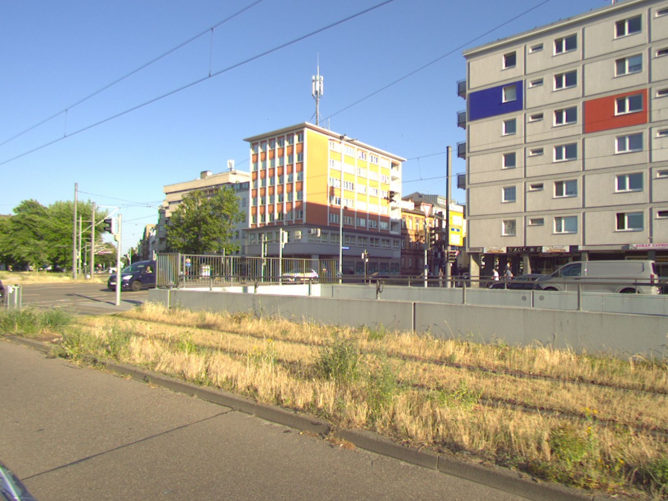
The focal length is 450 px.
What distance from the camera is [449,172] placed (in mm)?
36638

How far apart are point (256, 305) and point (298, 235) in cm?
4424

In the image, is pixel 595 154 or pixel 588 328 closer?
pixel 588 328

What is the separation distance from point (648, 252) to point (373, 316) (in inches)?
1276

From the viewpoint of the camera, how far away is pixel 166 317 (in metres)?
12.9

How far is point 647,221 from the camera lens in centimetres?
3044

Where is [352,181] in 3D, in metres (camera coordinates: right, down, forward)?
(3.20, -11.14, 75.19)

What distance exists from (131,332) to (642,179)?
34202 mm

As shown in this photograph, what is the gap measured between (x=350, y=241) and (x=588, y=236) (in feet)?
146

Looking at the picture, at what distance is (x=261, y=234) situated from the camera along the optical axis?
236 ft

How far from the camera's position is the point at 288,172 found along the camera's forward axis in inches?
2714

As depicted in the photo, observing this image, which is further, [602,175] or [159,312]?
[602,175]

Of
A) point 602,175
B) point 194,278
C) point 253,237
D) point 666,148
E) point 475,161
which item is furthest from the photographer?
point 253,237

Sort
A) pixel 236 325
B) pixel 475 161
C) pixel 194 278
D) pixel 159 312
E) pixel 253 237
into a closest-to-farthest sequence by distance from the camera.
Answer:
1. pixel 236 325
2. pixel 159 312
3. pixel 194 278
4. pixel 475 161
5. pixel 253 237

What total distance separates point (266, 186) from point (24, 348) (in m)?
64.8

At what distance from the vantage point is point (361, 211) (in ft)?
252

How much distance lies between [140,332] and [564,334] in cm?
867

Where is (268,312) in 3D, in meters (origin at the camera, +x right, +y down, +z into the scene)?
(-1.65, 1.54, 11.49)

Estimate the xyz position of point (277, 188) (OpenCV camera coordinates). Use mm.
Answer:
(-8703, -9370, 70357)

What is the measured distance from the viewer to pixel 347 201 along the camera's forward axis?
74163 millimetres

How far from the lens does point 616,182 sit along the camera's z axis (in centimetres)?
3200

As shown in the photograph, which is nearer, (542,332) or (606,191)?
(542,332)

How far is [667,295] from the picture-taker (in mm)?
12332
